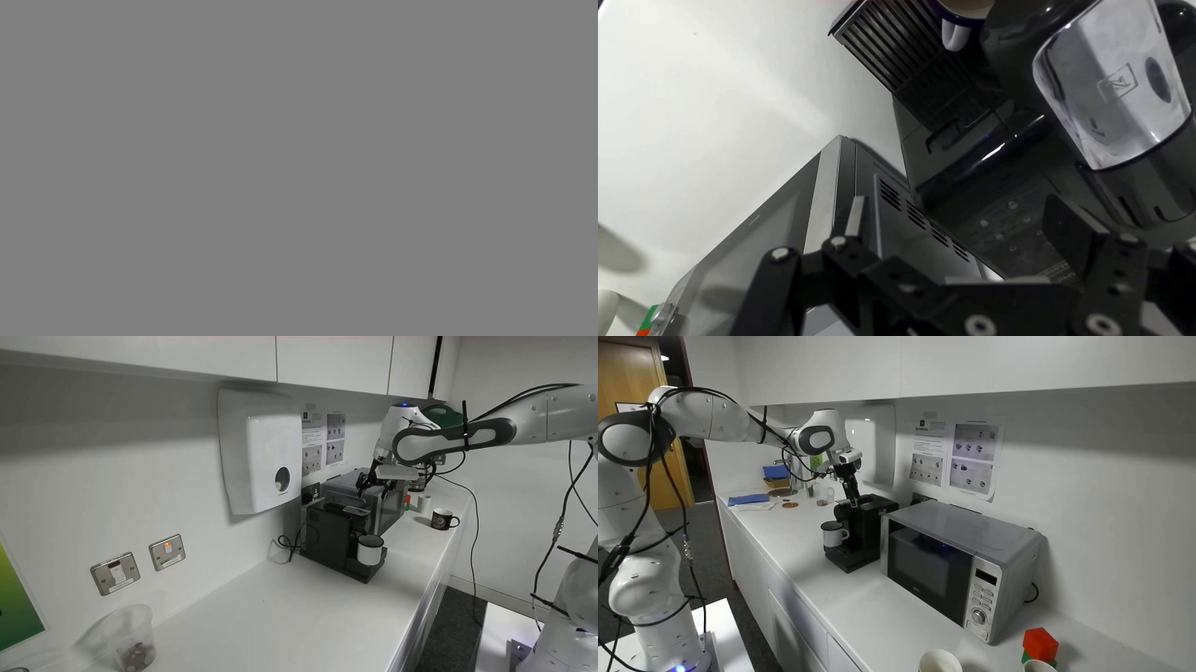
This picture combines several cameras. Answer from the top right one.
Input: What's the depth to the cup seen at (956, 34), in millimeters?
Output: 234
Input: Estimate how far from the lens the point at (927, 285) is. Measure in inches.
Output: 3.4
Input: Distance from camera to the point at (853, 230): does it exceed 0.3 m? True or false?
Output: False
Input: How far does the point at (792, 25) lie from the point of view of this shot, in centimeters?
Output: 35.1
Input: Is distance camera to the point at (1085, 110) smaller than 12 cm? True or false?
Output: False
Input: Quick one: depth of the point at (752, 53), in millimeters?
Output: 365
